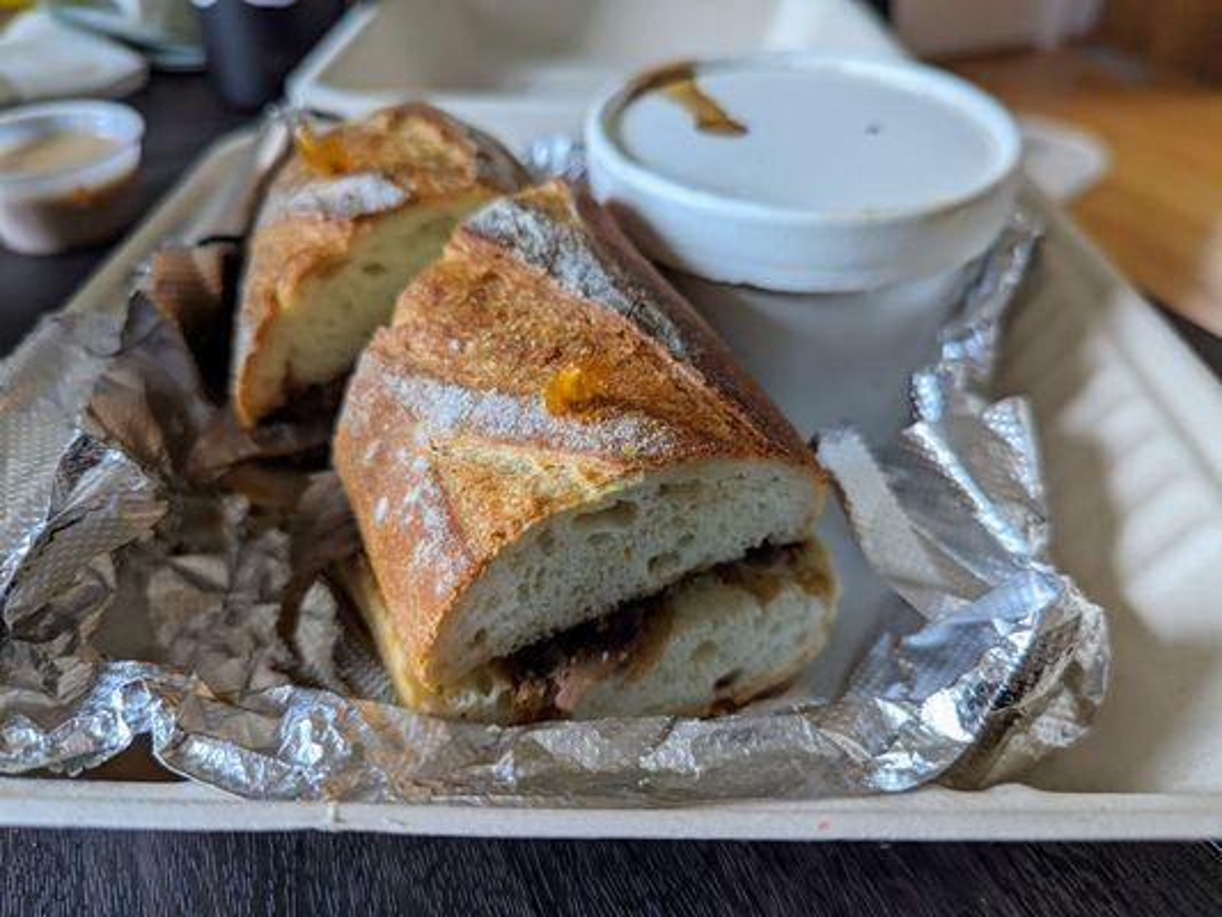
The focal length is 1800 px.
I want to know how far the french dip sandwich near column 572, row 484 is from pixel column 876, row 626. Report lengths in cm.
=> around 7.9 cm
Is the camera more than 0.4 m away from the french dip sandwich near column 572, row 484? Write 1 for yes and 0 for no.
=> 0
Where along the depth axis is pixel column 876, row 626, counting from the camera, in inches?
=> around 13.6 in
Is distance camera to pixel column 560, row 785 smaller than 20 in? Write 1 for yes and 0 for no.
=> 1
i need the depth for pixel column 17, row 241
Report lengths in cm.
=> around 44.6 cm
